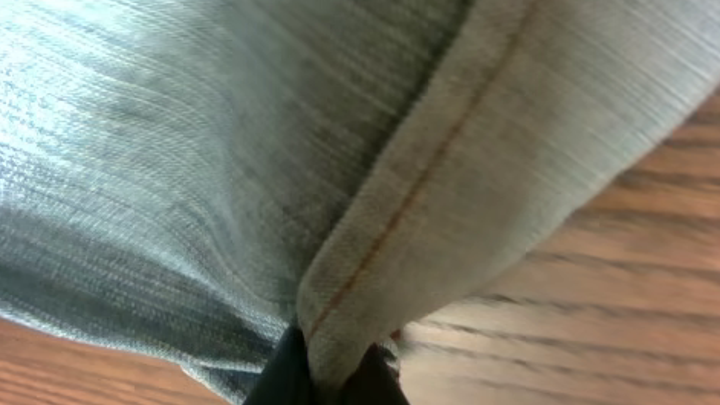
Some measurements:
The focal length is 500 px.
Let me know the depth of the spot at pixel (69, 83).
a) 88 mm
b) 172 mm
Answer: a)
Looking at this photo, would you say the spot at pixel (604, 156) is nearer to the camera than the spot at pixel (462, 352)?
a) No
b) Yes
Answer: b)
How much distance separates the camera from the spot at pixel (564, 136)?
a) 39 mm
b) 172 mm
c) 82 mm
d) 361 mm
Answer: c)
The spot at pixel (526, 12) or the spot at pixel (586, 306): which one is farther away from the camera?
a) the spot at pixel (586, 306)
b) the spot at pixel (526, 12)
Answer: a)
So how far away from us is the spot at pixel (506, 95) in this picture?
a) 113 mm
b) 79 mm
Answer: b)
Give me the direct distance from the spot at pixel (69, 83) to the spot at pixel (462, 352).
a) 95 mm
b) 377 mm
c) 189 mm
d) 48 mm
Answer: a)
